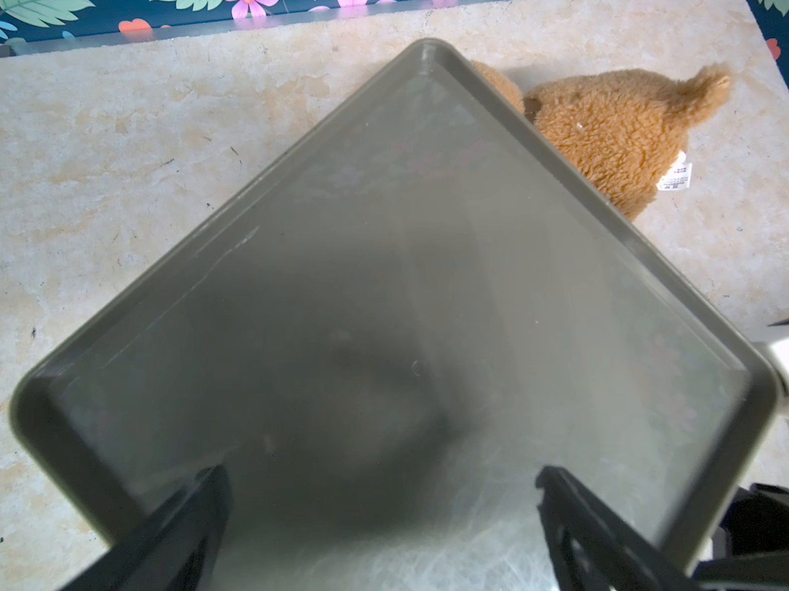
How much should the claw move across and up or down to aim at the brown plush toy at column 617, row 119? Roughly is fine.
17 cm right, then 9 cm up.

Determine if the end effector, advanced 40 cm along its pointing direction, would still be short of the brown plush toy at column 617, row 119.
No.

